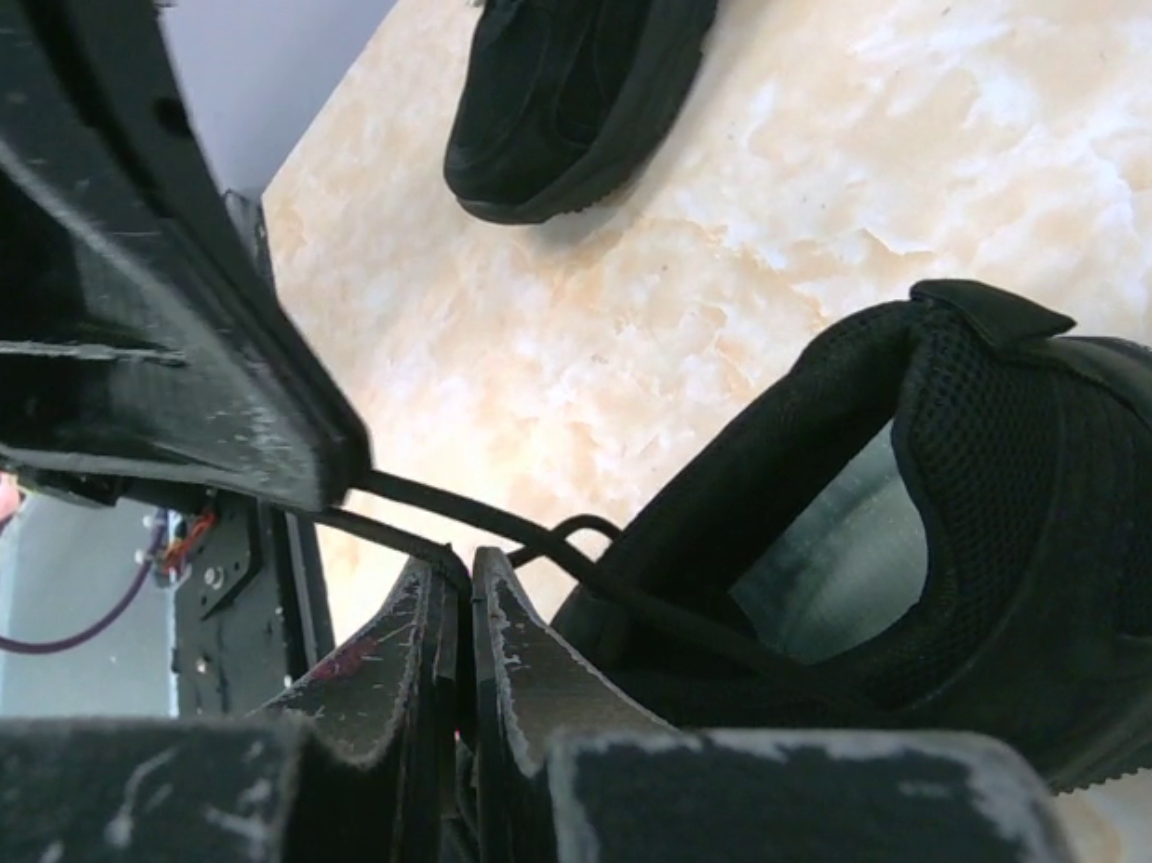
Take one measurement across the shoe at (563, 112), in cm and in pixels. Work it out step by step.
Actual size: about 9.4 cm
Opposite edges: (458, 112), (678, 112)
Apparent size = 678 - 458 = 220 px
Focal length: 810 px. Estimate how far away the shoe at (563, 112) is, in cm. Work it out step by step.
Distance = focal length * actual size / apparent size = 810 * 9.4 / 220 = 34.6 cm
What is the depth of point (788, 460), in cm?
17.5
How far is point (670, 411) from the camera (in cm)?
30.4
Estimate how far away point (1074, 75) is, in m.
0.232
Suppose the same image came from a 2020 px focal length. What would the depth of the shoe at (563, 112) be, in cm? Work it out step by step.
Distance = focal length * actual size / apparent size = 2020 * 9.4 / 220 = 86.3 cm
